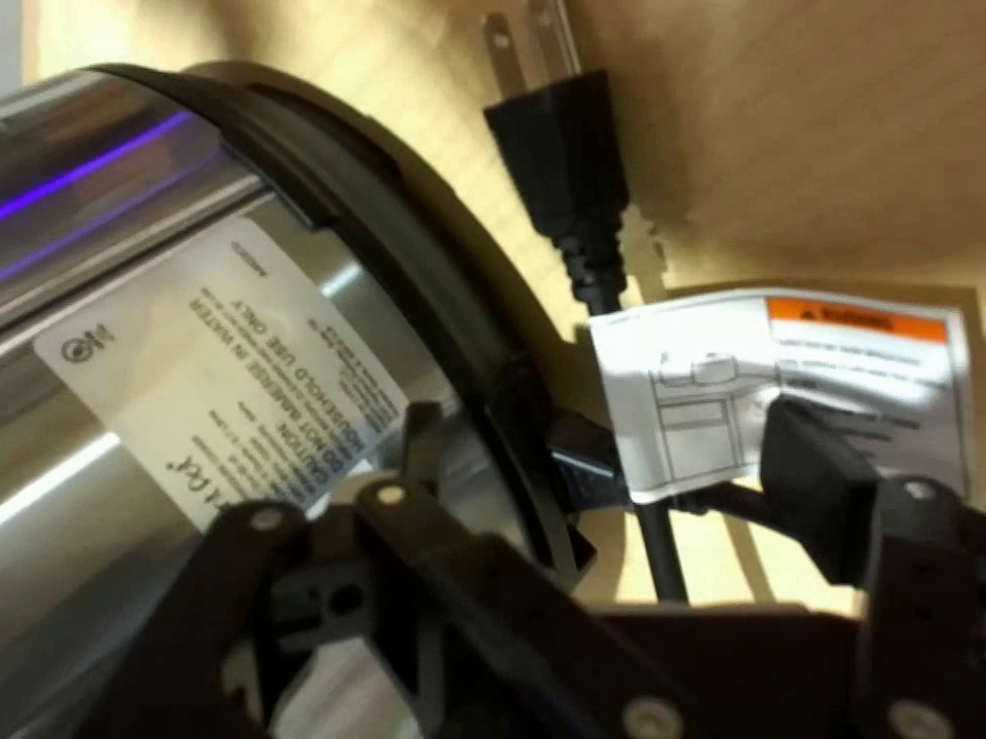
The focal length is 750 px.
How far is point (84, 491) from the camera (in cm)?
13.9
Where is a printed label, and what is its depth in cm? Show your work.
Location: (230, 360)
Edge pixels: (137, 276), (328, 485)
Size in pixels = sqrt((328 - 137)**2 + (485 - 276)**2) = 283 px
True size ~ 6.0 cm
Depth = focal length * true size / size in pixels = 750 * 6.0 / 283 = 15.9 cm
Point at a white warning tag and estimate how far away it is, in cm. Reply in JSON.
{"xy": [725, 353], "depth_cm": 16.5}
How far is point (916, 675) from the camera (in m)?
0.075
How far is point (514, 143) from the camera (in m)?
0.167
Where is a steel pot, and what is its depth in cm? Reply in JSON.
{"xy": [55, 453], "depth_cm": 13.9}
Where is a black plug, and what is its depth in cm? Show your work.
Location: (565, 149)
Edge pixels: (507, 168), (617, 148)
Size in pixels = sqrt((617 - 507)**2 + (168 - 148)**2) = 112 px
True size ~ 2.5 cm
Depth = focal length * true size / size in pixels = 750 * 2.5 / 112 = 16.7 cm
